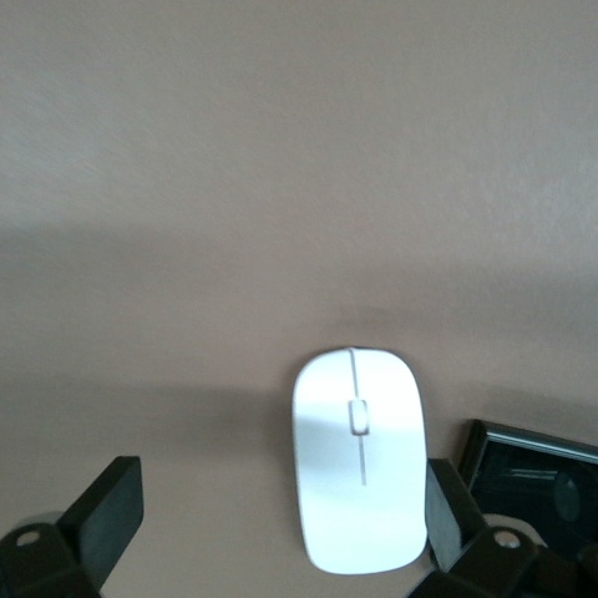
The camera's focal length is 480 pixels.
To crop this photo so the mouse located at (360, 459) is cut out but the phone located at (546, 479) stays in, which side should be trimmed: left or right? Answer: left
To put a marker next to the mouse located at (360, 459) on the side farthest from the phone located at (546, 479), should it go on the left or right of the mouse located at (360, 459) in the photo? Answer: left
